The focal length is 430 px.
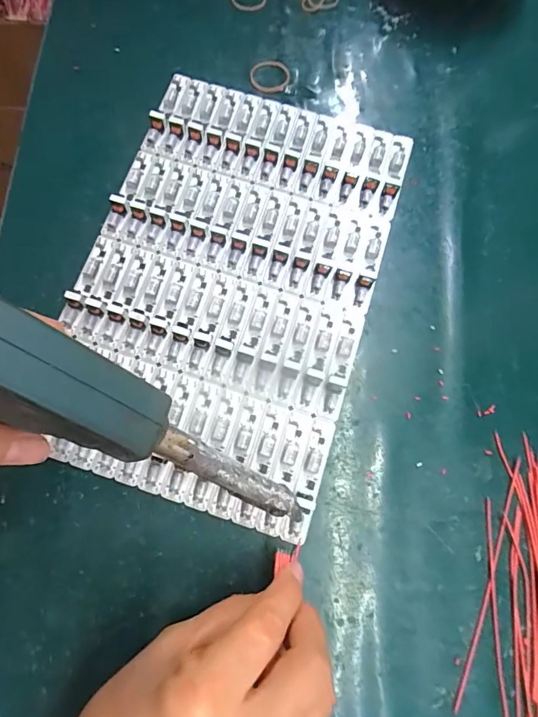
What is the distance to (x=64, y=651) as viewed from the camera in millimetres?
239

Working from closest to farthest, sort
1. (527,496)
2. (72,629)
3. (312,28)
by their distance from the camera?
(72,629), (527,496), (312,28)

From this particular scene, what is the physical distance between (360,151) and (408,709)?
350 millimetres

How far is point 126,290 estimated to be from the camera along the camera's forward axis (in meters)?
0.29

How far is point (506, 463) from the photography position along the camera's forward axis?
27.8 cm

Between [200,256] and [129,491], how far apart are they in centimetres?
16.2

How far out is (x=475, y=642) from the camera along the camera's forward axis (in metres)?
0.26

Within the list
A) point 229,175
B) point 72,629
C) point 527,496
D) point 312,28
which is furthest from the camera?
point 312,28

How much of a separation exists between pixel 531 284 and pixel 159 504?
0.29 m

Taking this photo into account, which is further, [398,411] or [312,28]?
[312,28]

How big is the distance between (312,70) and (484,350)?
256 mm

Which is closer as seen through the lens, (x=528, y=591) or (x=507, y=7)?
(x=528, y=591)

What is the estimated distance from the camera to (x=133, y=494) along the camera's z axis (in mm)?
261

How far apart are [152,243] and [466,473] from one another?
0.25 metres

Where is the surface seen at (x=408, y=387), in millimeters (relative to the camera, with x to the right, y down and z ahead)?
(89, 18, 287)

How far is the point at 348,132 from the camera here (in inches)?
12.83

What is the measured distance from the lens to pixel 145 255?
29.8cm

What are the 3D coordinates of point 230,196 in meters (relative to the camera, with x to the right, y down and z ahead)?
(-0.028, -0.119, 0.310)

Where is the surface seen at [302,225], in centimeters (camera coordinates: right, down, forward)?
(2.3, -9.5, 30.5)

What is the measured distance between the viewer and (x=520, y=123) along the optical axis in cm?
34.3

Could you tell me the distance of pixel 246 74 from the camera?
0.34m

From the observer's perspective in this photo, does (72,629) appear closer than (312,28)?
Yes

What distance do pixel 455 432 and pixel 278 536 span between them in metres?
0.13
